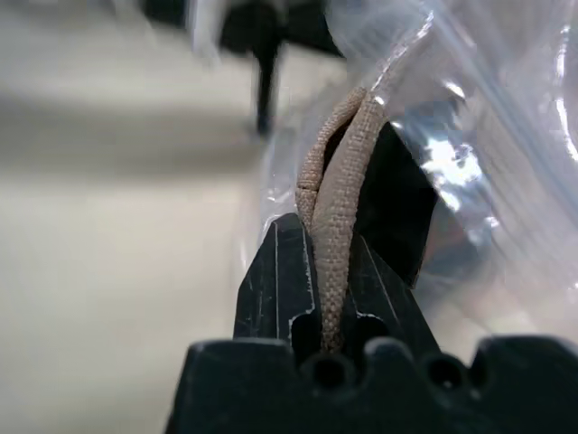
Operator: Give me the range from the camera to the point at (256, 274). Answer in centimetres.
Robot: 7.0 cm.
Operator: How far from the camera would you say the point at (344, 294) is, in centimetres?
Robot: 6.8 cm.
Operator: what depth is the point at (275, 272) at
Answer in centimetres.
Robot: 6.8 cm.
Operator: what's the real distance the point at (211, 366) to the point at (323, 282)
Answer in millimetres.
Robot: 26 mm.
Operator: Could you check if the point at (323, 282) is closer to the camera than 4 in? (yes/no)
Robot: Yes.
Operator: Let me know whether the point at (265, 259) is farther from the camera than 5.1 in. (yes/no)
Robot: No.
